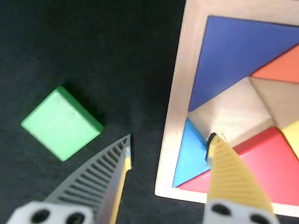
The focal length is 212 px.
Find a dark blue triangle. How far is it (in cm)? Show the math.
Pixel: (238, 52)
Opposite edges: (210, 16), (247, 75)
Size in the image = sqrt((247 - 210)^2 + (75 - 16)^2) = 70 px
Physical size ≈ 3.5 cm
Distance from the camera = focal length * physical size / size in the image = 212 * 3.5 / 70 = 10.6 cm
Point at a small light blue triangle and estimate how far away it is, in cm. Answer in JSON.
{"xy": [191, 156], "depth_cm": 12.9}
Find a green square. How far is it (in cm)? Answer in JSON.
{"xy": [61, 123], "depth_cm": 12.5}
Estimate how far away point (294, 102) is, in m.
0.107
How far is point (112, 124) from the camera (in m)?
0.133
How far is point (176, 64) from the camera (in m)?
0.109
